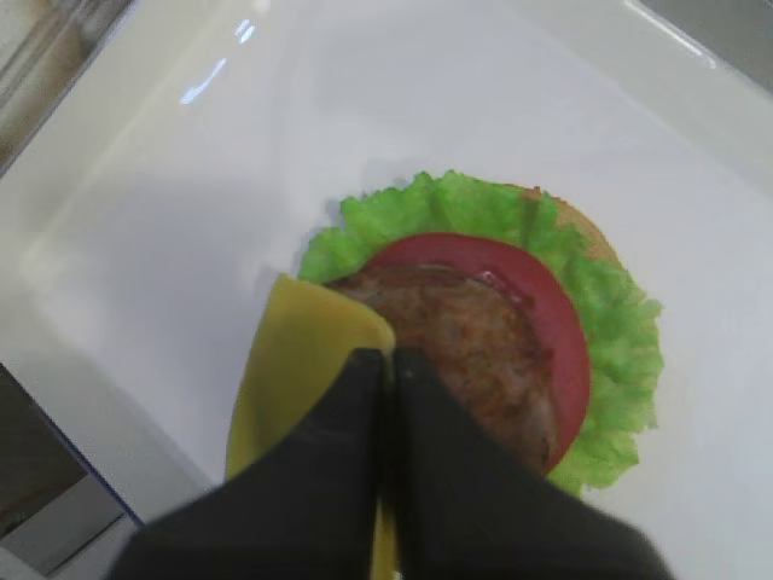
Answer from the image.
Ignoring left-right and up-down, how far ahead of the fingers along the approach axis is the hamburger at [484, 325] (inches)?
1.6in
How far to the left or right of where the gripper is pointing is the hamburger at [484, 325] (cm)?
Right 2.7cm
